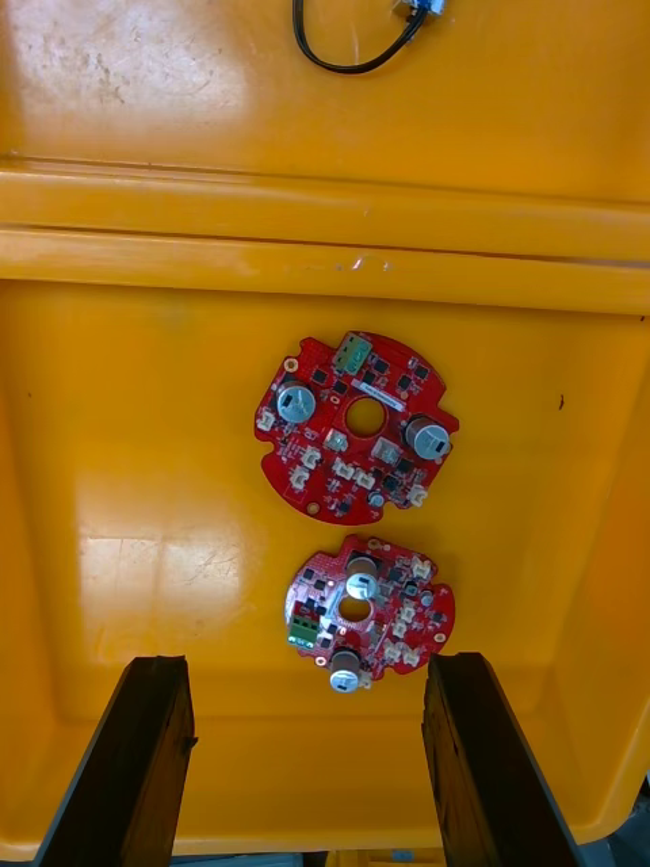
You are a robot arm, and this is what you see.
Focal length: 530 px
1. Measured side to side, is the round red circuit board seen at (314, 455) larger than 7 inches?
no
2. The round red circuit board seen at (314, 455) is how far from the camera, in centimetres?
24.5 centimetres
